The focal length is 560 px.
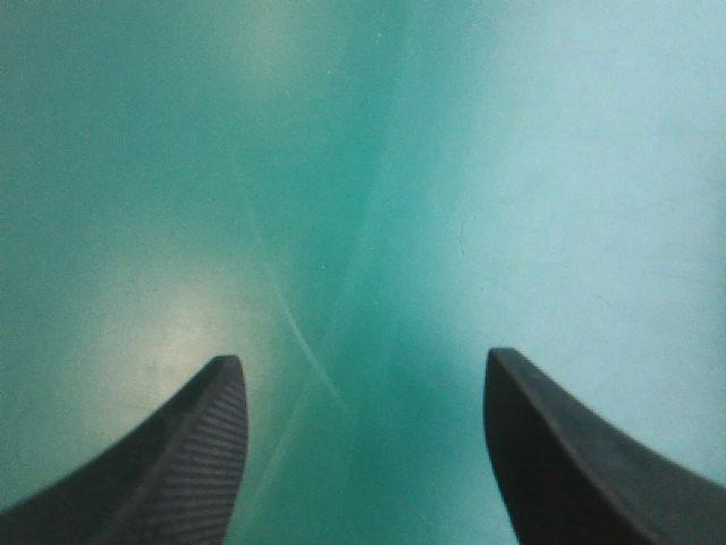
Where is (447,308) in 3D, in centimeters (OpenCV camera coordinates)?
(3.2, 2.3, 19.9)

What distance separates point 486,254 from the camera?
7.91 inches

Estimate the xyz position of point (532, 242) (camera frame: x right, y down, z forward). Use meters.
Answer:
(0.062, -0.001, 0.199)

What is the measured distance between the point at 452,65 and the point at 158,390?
16.3cm

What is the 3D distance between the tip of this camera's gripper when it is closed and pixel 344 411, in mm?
81

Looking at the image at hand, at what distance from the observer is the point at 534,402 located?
3.59 inches

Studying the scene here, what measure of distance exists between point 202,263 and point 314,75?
85 millimetres

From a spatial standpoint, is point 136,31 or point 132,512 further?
point 136,31

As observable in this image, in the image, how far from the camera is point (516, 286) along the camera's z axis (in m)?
0.20

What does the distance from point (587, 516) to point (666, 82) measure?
0.601ft

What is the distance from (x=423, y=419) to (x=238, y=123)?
5.17 inches

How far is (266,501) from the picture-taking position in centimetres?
19.4

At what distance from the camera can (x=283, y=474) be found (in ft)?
0.64

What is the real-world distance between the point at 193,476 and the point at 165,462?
12 millimetres

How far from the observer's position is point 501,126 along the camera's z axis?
8.22 inches

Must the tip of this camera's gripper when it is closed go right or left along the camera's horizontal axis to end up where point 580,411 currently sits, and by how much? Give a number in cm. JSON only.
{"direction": "right", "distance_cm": 3.3}

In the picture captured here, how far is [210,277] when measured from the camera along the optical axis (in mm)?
211

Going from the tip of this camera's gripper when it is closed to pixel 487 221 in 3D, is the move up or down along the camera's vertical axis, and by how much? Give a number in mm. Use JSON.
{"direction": "up", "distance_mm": 40}

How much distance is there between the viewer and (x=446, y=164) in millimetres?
209

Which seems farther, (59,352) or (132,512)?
(59,352)

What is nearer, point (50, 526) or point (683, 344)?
point (50, 526)

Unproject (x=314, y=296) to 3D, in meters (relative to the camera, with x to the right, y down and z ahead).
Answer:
(-0.016, 0.019, 0.205)

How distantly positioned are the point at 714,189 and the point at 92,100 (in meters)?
0.24

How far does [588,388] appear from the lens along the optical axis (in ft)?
0.62

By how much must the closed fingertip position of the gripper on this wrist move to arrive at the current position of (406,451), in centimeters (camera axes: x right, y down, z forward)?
(1.5, 3.9, 7.1)
